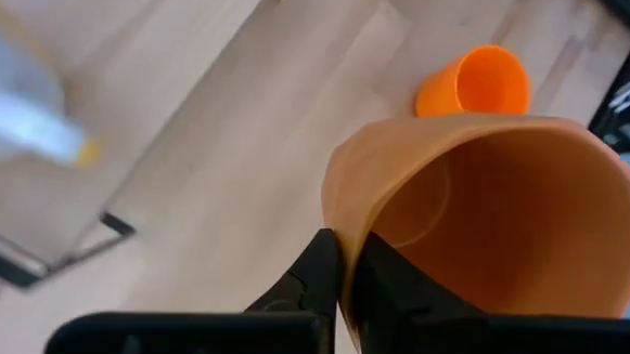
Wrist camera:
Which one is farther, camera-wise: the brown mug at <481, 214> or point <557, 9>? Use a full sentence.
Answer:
In terms of distance to the camera, between the brown mug at <481, 214> and point <557, 9> the larger belongs to point <557, 9>.
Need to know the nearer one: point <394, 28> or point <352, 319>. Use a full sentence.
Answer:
Between point <394, 28> and point <352, 319>, the one that comes first in depth is point <352, 319>.
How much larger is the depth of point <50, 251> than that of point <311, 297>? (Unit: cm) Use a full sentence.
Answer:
The additional distance from the camera to point <50, 251>, beyond point <311, 297>, is 14.1 cm.
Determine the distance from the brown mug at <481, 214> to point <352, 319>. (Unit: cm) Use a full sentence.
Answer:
Between the brown mug at <481, 214> and point <352, 319>, the distance is 8.8 cm.
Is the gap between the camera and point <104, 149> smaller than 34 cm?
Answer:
yes
